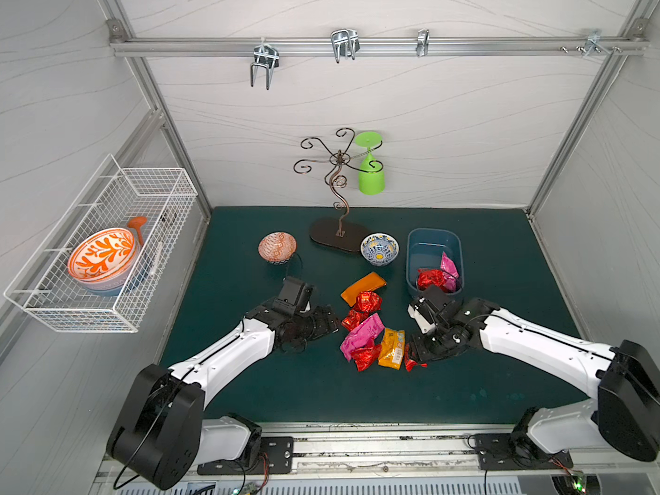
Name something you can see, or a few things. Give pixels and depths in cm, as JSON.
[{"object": "red tea bag", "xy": [366, 356], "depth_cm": 86.5}, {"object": "large pink tea bag", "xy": [370, 328], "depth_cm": 90.7}, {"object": "red orange tea bag", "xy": [367, 300], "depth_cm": 96.8}, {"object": "red tea bag", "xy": [354, 317], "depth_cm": 93.8}, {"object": "blue yellow patterned bowl", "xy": [379, 248], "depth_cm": 112.1}, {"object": "copper wire cup stand", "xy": [340, 235], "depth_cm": 114.8}]
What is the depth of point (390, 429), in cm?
80.4
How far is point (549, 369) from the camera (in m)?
0.506
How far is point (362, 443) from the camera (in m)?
0.771
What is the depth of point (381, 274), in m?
1.078
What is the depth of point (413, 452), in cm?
76.9
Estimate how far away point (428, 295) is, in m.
0.669
